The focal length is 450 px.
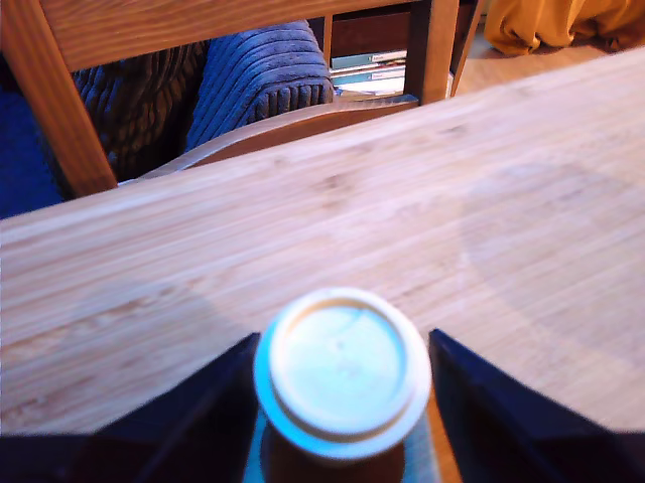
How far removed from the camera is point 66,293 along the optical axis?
0.488ft

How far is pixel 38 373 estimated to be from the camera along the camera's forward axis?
0.132 metres

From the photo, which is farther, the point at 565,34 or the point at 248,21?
the point at 565,34

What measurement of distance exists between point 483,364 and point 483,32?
1790 mm

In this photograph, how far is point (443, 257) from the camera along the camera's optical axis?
0.537 feet

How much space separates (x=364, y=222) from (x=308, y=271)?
31 millimetres

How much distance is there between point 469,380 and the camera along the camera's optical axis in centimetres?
9.6

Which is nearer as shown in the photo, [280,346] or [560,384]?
[280,346]

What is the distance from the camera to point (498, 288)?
6.15 inches

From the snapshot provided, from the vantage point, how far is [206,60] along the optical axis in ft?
1.822

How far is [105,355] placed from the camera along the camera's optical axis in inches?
5.37

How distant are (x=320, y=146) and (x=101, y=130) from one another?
0.417 meters

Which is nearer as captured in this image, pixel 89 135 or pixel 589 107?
pixel 589 107

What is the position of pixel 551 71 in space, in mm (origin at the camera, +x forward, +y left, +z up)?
(242, -119, 92)

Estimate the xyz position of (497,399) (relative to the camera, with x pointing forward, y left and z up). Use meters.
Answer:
(0.087, -0.033, -0.029)

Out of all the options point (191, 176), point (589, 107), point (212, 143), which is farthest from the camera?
point (212, 143)

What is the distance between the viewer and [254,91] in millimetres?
448

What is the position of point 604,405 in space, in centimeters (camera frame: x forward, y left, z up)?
(13.3, -8.1, -4.7)

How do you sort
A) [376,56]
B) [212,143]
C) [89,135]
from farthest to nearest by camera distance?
[376,56] > [212,143] > [89,135]

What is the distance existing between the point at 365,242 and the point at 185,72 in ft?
1.513

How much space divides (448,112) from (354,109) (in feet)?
0.623

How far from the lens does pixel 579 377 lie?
138mm

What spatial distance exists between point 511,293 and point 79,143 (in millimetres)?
284
